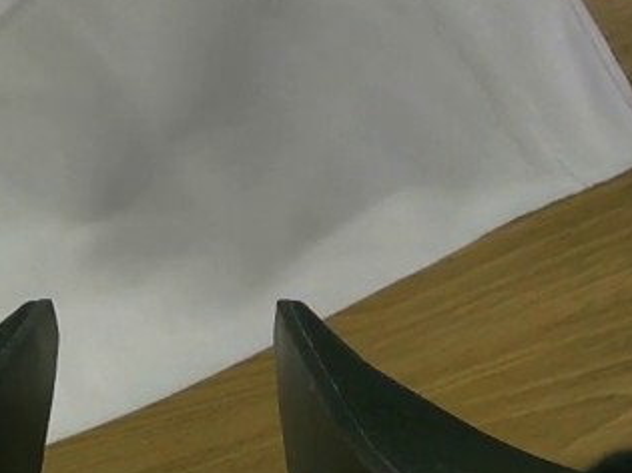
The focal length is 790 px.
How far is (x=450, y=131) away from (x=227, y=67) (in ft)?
0.15

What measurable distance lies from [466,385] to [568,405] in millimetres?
28

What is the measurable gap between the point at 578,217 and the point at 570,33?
44mm

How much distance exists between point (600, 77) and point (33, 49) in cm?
10.6

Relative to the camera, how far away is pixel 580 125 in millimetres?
161

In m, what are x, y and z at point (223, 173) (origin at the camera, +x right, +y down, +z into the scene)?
(-0.019, -0.013, 0.161)

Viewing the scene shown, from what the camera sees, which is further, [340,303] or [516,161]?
[340,303]

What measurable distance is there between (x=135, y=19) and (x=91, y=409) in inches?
4.38

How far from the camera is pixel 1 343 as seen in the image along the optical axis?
0.375 ft

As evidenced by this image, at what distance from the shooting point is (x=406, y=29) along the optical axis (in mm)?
145

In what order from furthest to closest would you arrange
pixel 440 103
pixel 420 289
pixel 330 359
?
pixel 420 289 → pixel 440 103 → pixel 330 359

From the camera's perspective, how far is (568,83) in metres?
0.15

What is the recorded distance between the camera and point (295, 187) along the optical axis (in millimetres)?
165

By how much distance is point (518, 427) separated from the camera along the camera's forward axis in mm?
218

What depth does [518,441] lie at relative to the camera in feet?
0.73

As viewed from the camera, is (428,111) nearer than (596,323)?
Yes

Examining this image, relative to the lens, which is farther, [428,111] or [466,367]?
[466,367]

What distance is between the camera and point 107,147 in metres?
0.15

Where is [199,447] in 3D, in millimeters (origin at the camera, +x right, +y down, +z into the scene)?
(-32, 58, 217)

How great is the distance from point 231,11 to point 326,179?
0.04 metres

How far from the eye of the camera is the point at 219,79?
0.15 metres

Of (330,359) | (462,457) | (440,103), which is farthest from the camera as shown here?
(440,103)

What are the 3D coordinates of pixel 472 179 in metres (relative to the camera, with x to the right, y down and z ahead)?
(0.031, -0.012, 0.167)
